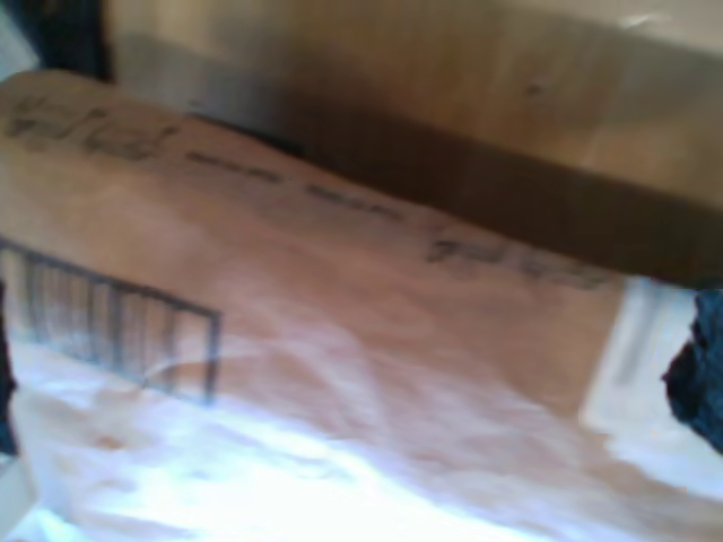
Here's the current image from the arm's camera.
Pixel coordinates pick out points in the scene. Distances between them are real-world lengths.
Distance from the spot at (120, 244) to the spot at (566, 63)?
Roughly 14.8 cm
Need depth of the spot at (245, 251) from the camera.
Roughly 18.0 cm
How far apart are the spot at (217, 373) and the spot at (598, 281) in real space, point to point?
Roughly 10.4 cm
